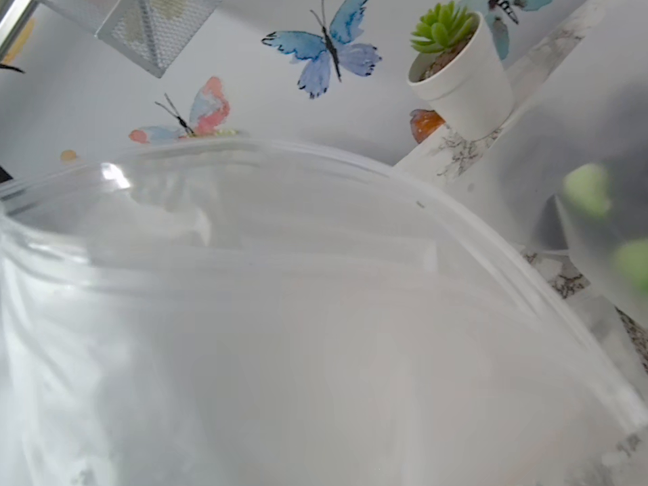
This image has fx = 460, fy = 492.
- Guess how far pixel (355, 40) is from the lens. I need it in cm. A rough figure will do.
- Roughly 58 centimeters.
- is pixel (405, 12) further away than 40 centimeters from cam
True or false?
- true
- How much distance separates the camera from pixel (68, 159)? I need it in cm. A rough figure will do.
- 68 centimeters.
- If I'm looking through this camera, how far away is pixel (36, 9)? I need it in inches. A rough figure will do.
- I'd say 22 inches.
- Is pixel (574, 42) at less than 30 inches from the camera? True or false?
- true
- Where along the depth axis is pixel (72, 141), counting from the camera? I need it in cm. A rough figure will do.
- About 67 centimeters.
